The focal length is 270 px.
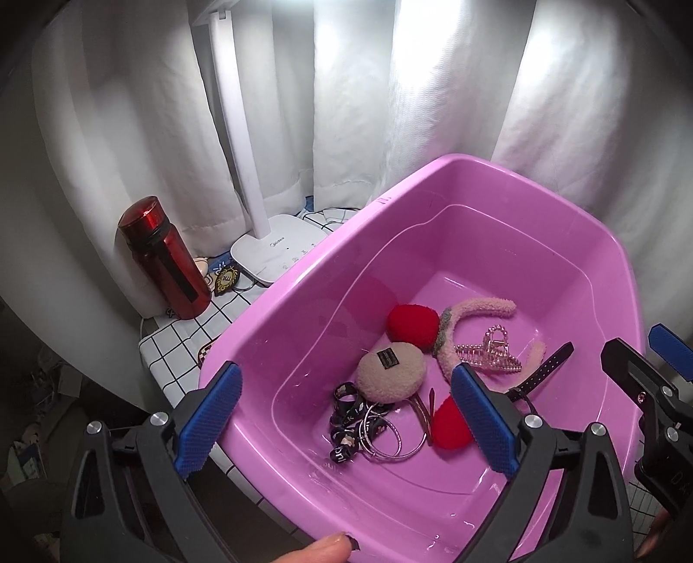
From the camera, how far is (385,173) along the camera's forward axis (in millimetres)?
312

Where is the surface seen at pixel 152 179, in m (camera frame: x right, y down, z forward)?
(-0.292, -0.165, 0.294)

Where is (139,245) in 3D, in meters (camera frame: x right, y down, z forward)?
(-0.250, -0.053, 0.245)

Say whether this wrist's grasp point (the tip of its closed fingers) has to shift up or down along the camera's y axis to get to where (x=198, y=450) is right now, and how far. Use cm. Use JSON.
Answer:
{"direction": "down", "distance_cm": 1.8}

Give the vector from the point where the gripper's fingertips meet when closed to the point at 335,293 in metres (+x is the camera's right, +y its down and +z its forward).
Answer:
(-0.008, -0.032, 0.056)

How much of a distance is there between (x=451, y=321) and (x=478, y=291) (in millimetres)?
99

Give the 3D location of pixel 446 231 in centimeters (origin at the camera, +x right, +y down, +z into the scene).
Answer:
(13.0, -7.7, 32.7)

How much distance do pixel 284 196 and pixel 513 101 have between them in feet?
1.291

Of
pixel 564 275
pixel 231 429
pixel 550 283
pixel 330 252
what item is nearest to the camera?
pixel 231 429

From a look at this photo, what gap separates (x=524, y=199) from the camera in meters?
0.247

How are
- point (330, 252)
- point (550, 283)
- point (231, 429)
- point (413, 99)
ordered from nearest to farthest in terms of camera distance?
point (231, 429) → point (330, 252) → point (413, 99) → point (550, 283)

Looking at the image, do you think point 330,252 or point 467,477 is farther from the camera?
point 467,477

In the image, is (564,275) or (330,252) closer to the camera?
(330,252)

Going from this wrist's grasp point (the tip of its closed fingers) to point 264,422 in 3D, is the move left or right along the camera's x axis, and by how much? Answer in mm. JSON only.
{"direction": "left", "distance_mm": 50}

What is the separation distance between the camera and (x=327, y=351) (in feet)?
0.696

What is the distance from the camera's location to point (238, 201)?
0.380m

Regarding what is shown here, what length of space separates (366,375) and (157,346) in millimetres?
303

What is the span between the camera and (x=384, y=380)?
0.254 metres

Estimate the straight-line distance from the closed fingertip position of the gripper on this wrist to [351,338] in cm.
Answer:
11.4

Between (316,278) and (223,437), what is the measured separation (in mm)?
103

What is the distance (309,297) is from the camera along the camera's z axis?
16.2cm

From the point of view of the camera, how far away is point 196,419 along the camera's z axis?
6.9 cm

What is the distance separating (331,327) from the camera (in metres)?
0.202

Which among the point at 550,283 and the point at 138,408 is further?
the point at 138,408

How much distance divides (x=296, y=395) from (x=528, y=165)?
1.132ft

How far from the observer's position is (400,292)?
0.304 meters

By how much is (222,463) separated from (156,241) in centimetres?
26.4
